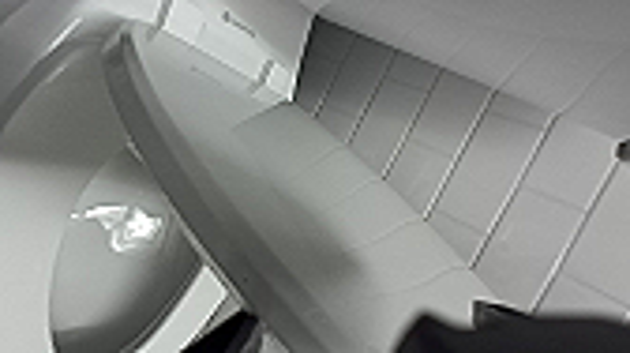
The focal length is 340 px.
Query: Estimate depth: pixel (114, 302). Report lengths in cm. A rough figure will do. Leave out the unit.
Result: 36
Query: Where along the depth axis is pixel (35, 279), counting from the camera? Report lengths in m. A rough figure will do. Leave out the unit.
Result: 0.27
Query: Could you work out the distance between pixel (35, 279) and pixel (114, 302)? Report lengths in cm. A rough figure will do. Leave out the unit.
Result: 11
